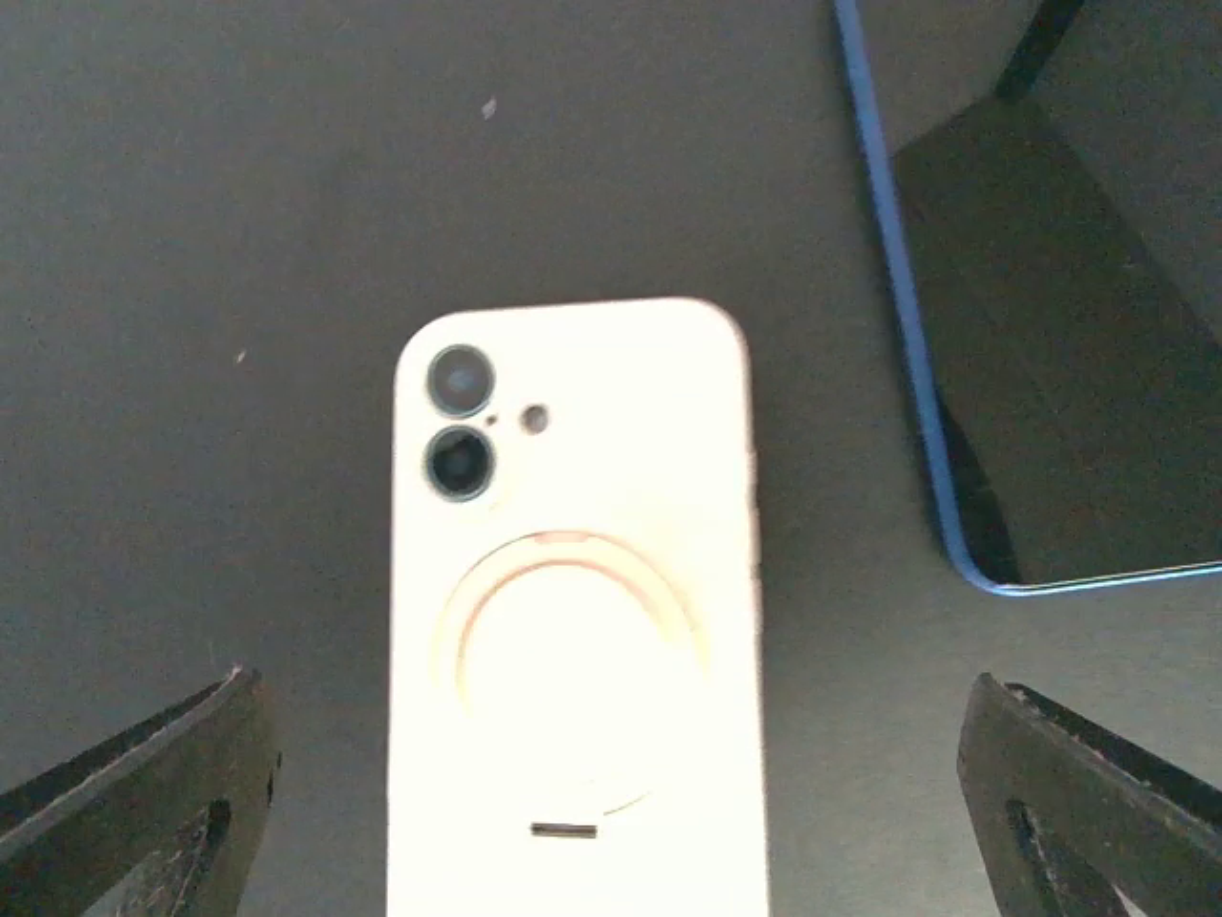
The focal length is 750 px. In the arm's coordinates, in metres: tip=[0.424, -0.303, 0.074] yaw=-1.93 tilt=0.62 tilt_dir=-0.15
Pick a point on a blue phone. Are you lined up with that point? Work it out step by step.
Blue phone: at (1089, 383)
Going straight down, the gripper lands at: (659, 674)
Offset right in the image: about 0.084 m
Offset up in the image: about 0.056 m
Image right, in the arm's axes = (cos(yaw), sin(yaw)) = (cos(-1.93), sin(-1.93)) = (-0.352, -0.936)
Image up, in the arm's axes = (-sin(yaw), cos(yaw)) = (0.936, -0.352)
Move = offset right * image right + offset up * image up = 0.084 * (-0.352, -0.936) + 0.056 * (0.936, -0.352) = (0.023, -0.098) m
New position = tip + move = (0.424, -0.303) + (0.023, -0.098) = (0.447, -0.401) m
Distance to move = sqrt(0.023^2 + (-0.098)^2) = 0.101 m
Lined up (within 0.02 m)? 0.101 >= 0.02, so no
